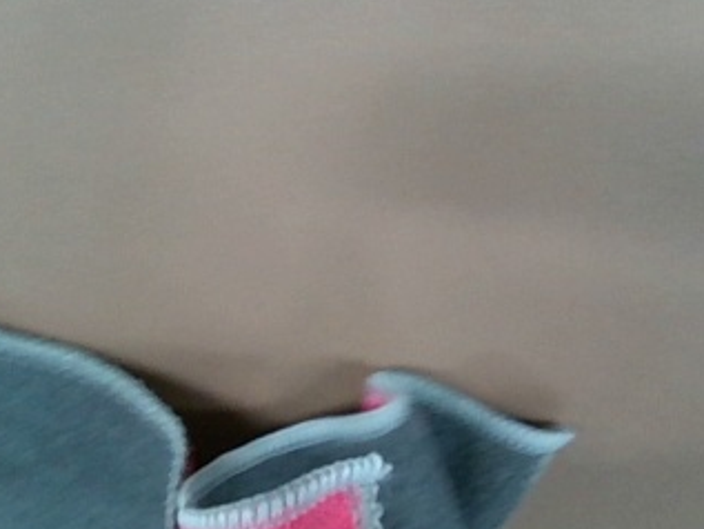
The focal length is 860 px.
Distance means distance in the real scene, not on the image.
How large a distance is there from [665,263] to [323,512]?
10.4 centimetres

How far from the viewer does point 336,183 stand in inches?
8.21

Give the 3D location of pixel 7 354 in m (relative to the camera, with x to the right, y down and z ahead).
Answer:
(-0.091, 0.024, 0.227)

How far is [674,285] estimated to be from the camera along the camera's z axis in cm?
21.2

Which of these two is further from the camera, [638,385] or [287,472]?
[638,385]

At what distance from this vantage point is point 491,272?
21.3 cm

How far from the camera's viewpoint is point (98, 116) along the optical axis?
20.7cm

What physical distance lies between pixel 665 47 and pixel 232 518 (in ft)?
0.455

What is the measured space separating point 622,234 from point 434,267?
46 millimetres

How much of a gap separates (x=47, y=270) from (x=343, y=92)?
88 mm

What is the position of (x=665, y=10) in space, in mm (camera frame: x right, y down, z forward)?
(69, -55, 192)

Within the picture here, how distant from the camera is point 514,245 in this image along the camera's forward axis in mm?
211

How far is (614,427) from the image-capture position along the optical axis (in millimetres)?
225

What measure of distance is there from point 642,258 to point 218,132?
0.350ft

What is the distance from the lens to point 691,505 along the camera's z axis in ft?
0.762

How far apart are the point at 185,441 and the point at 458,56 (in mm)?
120

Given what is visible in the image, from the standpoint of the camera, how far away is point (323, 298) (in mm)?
218

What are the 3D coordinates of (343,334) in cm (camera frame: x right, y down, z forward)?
(-0.2, 1.8, 22.1)

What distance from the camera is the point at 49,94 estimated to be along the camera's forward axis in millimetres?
206

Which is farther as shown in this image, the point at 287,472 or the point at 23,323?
the point at 23,323

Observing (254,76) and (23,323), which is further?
(23,323)
